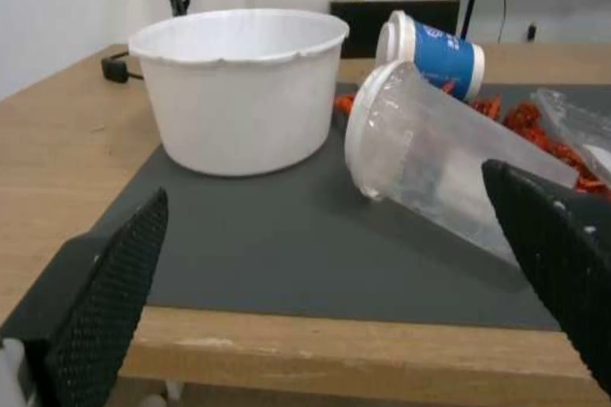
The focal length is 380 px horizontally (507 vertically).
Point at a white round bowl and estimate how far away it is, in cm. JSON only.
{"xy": [244, 88], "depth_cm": 31.7}
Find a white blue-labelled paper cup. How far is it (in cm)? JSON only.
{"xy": [435, 55], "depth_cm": 46.0}
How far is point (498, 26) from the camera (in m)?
2.60
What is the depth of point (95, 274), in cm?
7.9
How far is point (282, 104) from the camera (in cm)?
33.5
